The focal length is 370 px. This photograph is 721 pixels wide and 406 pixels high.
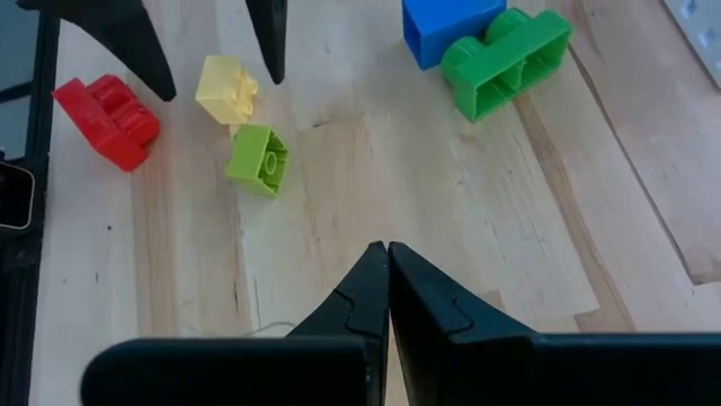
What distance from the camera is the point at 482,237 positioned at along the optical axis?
198mm

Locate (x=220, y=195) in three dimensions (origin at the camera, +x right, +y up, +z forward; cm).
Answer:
(-8.8, 0.3, 23.3)

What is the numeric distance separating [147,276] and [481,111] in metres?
0.225

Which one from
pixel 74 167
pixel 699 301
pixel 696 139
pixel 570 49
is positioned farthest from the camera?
pixel 74 167

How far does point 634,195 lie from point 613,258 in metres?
0.037

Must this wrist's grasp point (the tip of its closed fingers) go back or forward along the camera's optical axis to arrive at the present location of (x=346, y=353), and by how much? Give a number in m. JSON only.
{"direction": "back", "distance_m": 0.074}

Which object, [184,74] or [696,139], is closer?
[696,139]

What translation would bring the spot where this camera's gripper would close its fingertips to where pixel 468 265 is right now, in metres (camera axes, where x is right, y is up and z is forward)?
(0.047, -0.016, 0.085)

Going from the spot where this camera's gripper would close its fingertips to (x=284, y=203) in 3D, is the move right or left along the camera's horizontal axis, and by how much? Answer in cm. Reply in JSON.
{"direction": "left", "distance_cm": 5.6}

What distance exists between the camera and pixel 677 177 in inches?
7.48

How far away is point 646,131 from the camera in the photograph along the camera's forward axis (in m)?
0.200

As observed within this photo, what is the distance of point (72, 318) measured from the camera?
8.78 inches

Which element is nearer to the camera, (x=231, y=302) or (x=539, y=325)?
(x=539, y=325)

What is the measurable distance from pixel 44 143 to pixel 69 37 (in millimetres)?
100

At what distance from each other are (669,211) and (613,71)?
0.285 feet

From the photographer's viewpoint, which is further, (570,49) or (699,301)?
(570,49)

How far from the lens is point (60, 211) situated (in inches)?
9.82

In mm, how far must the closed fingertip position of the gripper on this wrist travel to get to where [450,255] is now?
97

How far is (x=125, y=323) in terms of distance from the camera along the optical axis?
216 millimetres

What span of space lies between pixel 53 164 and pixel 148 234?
0.104 m

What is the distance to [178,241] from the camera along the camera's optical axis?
22.8cm

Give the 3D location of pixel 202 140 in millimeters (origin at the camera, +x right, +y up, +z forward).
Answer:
(-107, 41, 248)

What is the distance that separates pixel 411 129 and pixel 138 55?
0.166 metres

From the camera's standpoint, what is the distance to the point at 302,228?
0.217 m

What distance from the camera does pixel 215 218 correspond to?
0.228 m

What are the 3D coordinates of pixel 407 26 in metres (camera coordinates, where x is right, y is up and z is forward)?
(0.030, 0.110, 0.231)

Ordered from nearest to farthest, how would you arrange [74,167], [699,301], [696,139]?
[699,301] < [696,139] < [74,167]
